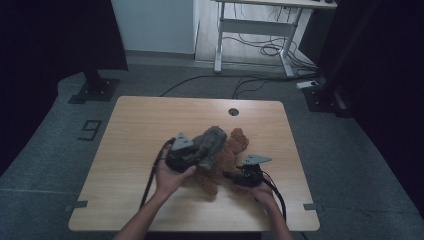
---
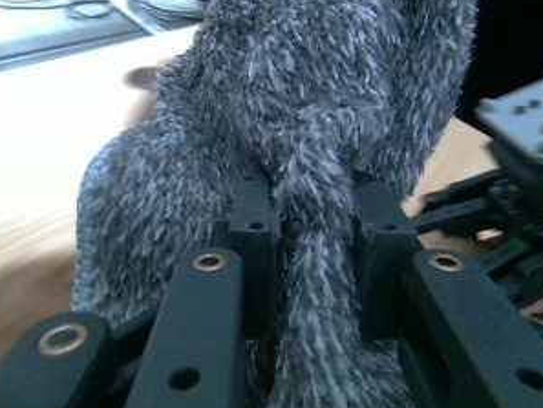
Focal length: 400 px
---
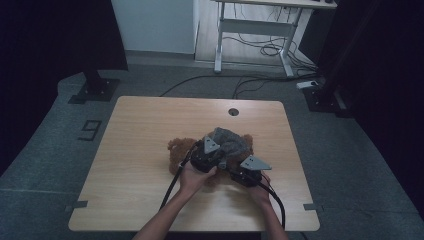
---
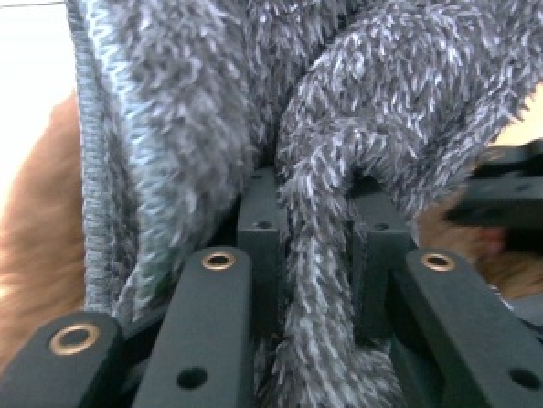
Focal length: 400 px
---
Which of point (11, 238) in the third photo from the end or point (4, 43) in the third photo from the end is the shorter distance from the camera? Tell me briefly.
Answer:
Pretty sure it's point (11, 238) in the third photo from the end.
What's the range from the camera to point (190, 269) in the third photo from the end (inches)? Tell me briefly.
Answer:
Point (190, 269) in the third photo from the end sits about 2.9 in away.
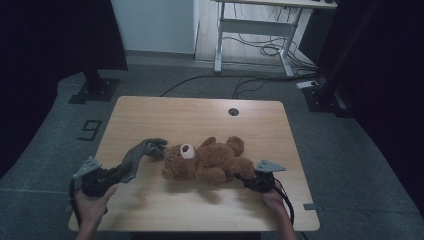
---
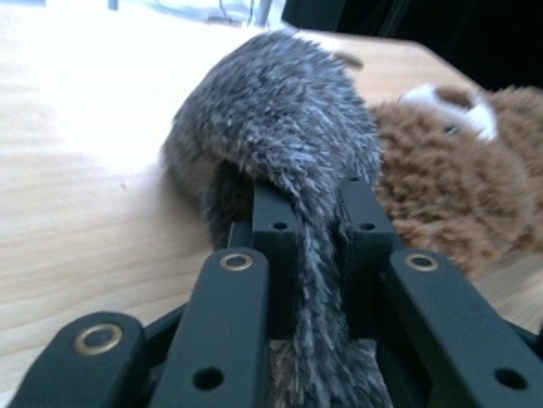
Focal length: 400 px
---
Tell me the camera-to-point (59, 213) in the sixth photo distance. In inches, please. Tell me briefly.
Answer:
About 9.5 in from the camera.
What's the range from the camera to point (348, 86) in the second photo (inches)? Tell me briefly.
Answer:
It's roughly 4.0 in from the lens.
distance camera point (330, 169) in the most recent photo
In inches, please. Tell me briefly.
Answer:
That's 4.0 in.
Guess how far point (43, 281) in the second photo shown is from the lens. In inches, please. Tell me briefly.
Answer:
Maybe 10.1 in.
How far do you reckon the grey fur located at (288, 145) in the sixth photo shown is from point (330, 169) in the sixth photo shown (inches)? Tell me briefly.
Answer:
Estimated: 0.5 in.
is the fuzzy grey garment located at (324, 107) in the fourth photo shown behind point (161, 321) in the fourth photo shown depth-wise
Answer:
yes
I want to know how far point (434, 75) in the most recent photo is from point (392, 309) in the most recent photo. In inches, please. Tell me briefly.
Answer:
Roughly 25.8 in in a straight line.
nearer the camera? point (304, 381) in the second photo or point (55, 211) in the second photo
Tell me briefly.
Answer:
Point (304, 381) in the second photo, I think.
